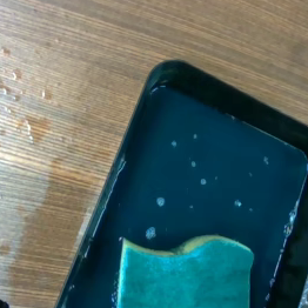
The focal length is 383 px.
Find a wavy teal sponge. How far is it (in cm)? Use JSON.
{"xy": [179, 284], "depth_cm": 29.4}
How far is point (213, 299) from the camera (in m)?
0.303
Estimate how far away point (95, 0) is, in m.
0.321
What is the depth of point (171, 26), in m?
0.341
